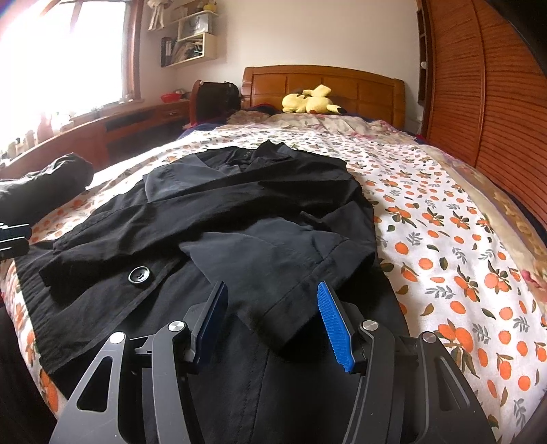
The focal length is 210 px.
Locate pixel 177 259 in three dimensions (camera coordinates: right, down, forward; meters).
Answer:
(-0.096, 0.027, 0.194)

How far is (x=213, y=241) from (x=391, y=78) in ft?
6.929

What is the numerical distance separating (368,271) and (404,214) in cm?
21.5

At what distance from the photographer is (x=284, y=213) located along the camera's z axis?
259mm

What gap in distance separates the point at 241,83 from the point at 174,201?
80.20 inches

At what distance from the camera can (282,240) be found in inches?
6.91

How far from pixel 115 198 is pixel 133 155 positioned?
1214 millimetres

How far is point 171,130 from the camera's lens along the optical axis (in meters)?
1.489

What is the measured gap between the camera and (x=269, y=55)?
1.483 metres

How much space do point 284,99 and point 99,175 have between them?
1477 millimetres

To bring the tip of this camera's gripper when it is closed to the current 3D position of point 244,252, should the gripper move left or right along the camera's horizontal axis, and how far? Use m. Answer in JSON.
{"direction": "left", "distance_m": 0.025}

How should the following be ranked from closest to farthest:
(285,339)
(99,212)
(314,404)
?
1. (314,404)
2. (285,339)
3. (99,212)

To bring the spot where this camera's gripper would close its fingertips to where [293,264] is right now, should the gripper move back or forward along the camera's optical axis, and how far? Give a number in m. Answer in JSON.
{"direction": "forward", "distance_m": 0.020}

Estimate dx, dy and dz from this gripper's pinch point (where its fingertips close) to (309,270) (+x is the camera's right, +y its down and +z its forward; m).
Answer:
(0.024, -0.010, 0.014)

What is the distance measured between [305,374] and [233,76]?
2.316 m

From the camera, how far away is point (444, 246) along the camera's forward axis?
0.232 m

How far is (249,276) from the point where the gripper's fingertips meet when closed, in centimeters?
2.6

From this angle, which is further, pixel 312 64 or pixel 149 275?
pixel 312 64

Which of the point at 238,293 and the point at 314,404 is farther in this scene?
the point at 238,293

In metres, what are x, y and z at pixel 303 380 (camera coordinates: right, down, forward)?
(0.017, 0.084, 0.096)

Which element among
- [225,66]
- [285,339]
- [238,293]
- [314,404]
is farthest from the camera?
[225,66]

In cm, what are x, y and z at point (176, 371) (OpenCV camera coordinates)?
(-3.0, 4.3, 4.9)

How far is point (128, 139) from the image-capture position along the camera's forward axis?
111.5cm

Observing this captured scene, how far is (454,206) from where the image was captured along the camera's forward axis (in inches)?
12.52

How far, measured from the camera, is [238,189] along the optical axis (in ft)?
0.908

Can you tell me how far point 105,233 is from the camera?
206 mm

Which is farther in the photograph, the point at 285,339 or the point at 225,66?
the point at 225,66
